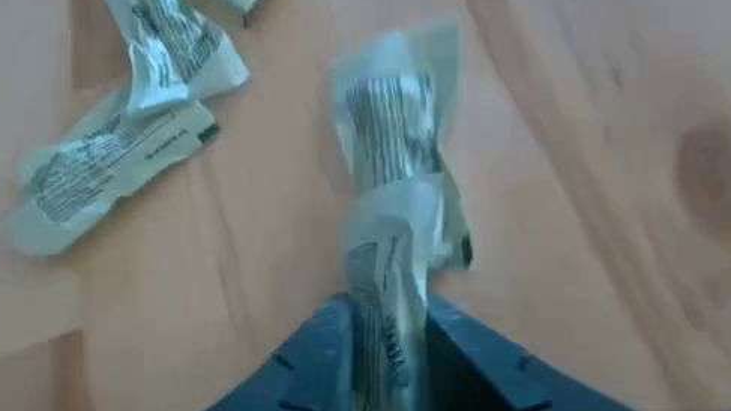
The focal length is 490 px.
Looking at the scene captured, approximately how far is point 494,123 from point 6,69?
12.3cm

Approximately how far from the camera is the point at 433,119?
0.330 feet

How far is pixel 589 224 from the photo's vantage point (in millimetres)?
92

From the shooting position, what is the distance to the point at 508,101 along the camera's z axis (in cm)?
10.4

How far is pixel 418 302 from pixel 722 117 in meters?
0.070

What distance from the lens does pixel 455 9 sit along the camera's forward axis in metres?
0.112

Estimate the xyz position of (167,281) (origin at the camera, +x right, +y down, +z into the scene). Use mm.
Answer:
(-41, 16, 99)

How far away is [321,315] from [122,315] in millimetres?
43

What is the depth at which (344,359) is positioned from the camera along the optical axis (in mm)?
81

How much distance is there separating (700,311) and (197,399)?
0.094 meters

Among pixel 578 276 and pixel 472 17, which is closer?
pixel 578 276

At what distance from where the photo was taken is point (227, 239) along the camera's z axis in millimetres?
100

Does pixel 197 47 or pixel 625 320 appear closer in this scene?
pixel 625 320

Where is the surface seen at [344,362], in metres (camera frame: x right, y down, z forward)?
(-0.004, 0.026, 0.080)

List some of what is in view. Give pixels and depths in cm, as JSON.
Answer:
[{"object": "Stevia sachet", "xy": [395, 138], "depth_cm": 9.6}]

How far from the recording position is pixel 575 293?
3.51 inches

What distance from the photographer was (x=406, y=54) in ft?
0.348
